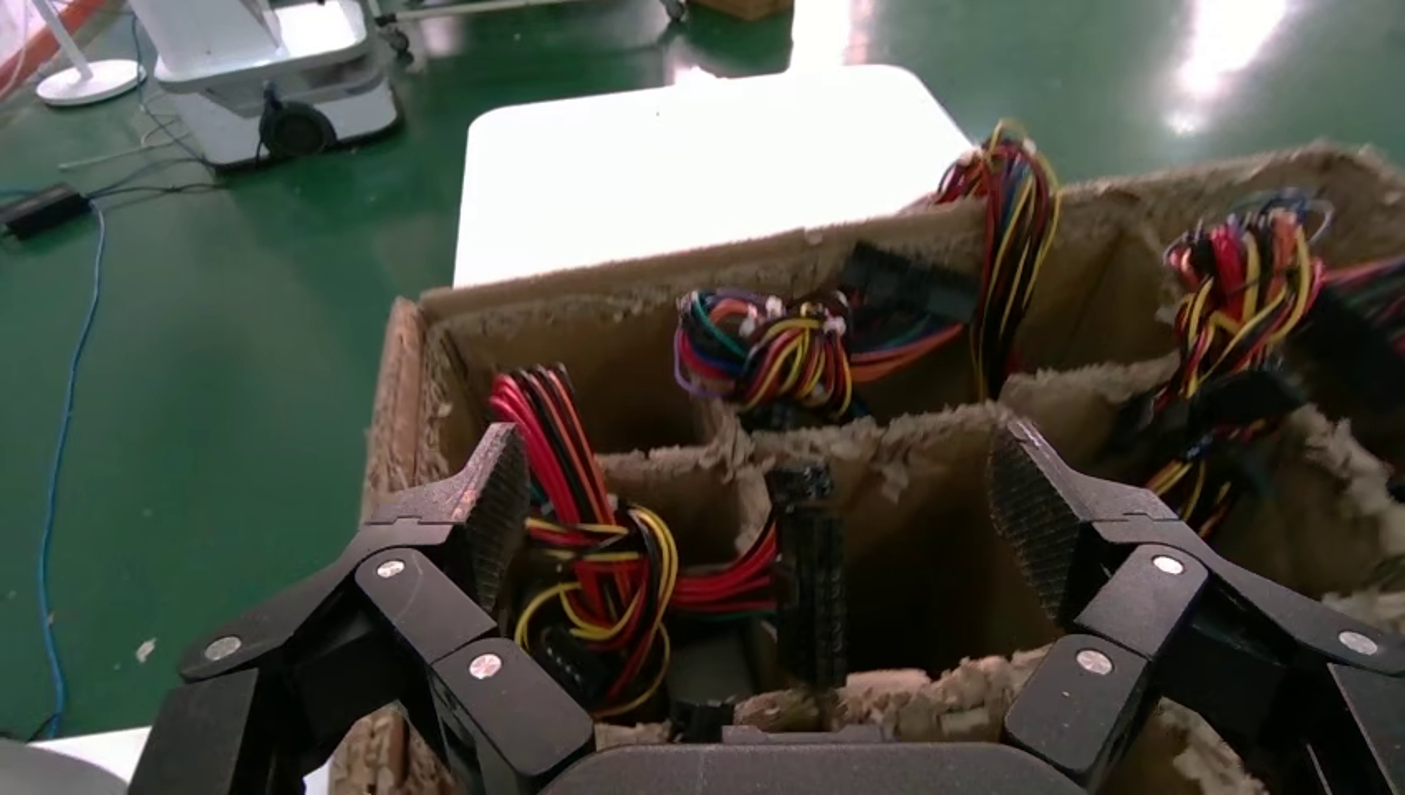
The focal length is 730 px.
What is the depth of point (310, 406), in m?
1.521
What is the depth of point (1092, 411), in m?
0.247
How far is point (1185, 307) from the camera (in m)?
0.242
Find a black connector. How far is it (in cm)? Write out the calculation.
Position in the image: (910, 285)
Edge pixels: (844, 267), (975, 309)
Apparent size = √((975 - 844)² + (309 - 267)²) = 138 px
Physical size ≈ 4.9 cm
Depth = focal length · physical size / apparent size = 730 · 4.9 / 138 = 25.9 cm
